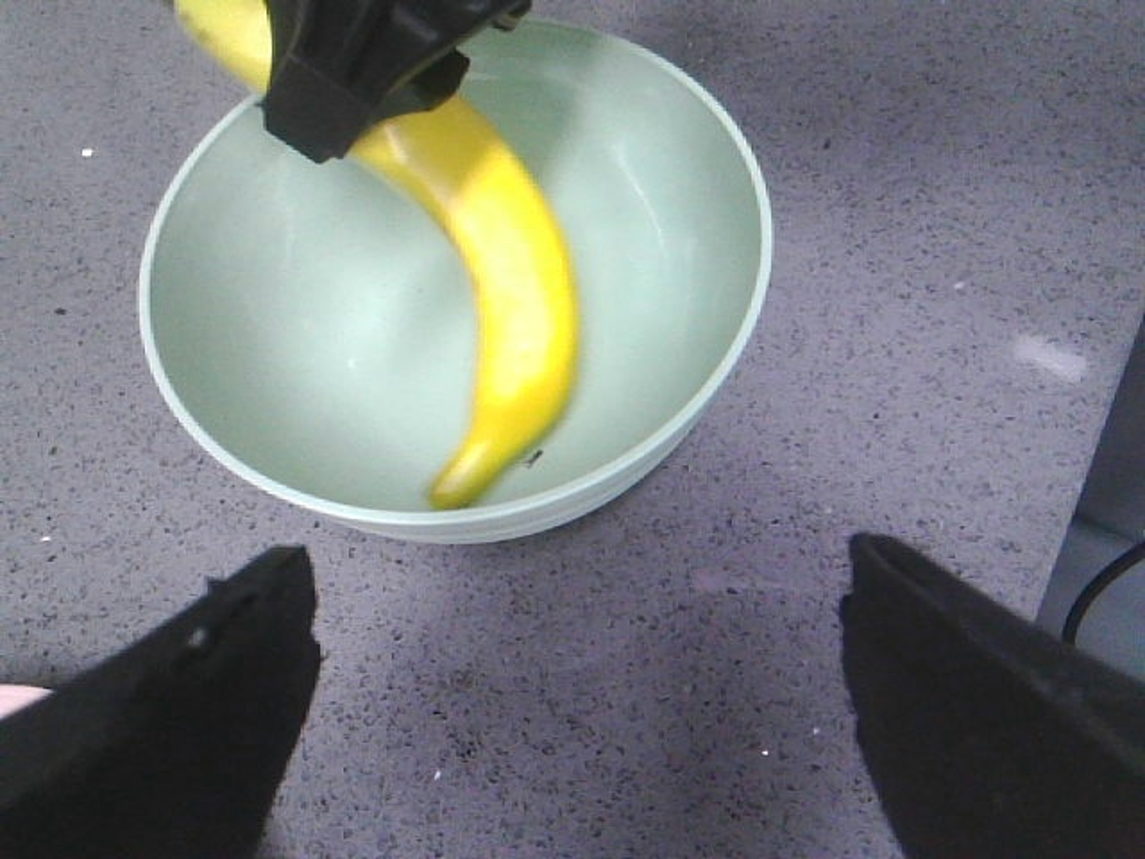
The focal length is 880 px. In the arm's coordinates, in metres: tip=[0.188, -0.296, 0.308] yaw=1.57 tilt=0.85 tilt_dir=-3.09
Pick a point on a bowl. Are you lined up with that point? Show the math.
Bowl: pixel (269, 339)
Where the gripper would land if lowered vertically: (587, 780)
Error right in the picture ≈ -0.112 m
Error up in the picture ≈ 0.136 m
Picture right, in the arm's axes = (cos(yaw), sin(yaw)) = (cos(1.57), sin(1.57)) = (0.001, 1.000)
Picture up, in the arm's axes = (-sin(yaw), cos(yaw)) = (-1.000, 0.001)
Move = error right · picture right + error up · picture up = -0.112 · (0.001, 1.000) + 0.136 · (-1.000, 0.001) = (-0.136, -0.112) m
Goal = tip + move = (0.188, -0.296) + (-0.136, -0.112) = (0.052, -0.408) m
Length of the move = √((-0.136)² + (-0.112)²) = 0.176 m
Lined up (within 0.02 m)? 0.176 ≥ 0.02, so no
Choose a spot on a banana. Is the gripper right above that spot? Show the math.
Banana: pixel (510, 305)
Where the gripper would land if lowered vertically: (587, 780)
Error right in the picture ≈ -0.027 m
Error up in the picture ≈ 0.145 m
Picture right, in the arm's axes = (cos(yaw), sin(yaw)) = (cos(1.57), sin(1.57)) = (0.001, 1.000)
Picture up, in the arm's axes = (-sin(yaw), cos(yaw)) = (-1.000, 0.001)
Move = error right · picture right + error up · picture up = -0.027 · (0.001, 1.000) + 0.145 · (-1.000, 0.001) = (-0.145, -0.027) m
Goal = tip + move = (0.188, -0.296) + (-0.145, -0.027) = (0.043, -0.323) m
Length of the move = √((-0.145)² + (-0.027)²) = 0.147 m
Lined up (within 0.02 m)? 0.147 ≥ 0.02, so no
